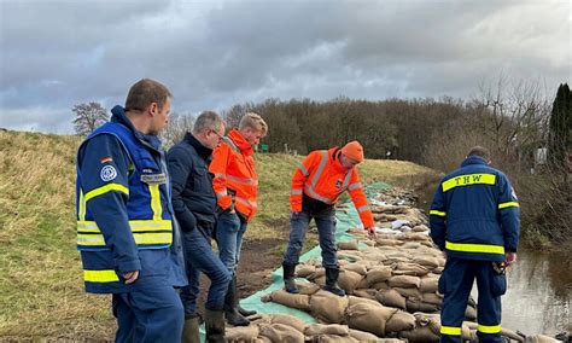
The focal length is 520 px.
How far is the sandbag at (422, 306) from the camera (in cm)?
595.3
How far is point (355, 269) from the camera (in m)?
6.348
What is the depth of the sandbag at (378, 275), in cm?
625.8
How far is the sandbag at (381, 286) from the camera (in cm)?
625.0
